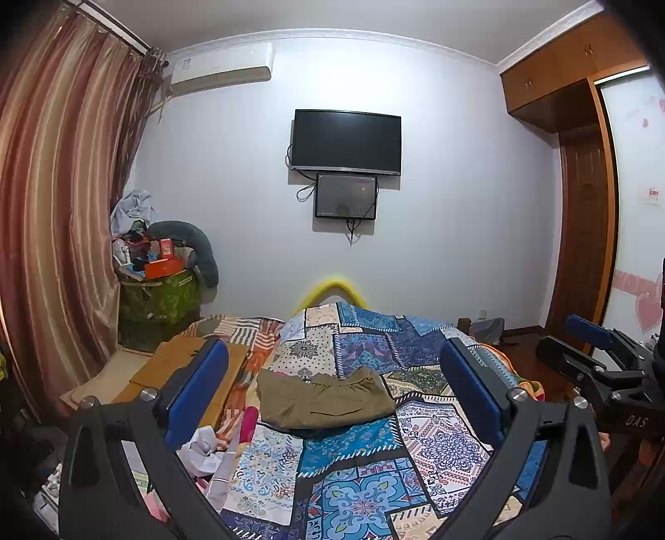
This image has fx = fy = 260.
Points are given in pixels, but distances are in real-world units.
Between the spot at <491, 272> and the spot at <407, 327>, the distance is 1.32m.
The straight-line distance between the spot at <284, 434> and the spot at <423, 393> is 0.35m.
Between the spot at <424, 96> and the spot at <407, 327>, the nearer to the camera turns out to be the spot at <407, 327>.
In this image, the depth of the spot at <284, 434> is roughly 0.48m.
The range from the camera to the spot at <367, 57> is 1.44m.
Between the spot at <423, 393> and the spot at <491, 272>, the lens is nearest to the spot at <423, 393>.
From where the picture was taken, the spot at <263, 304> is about 1.78m away.
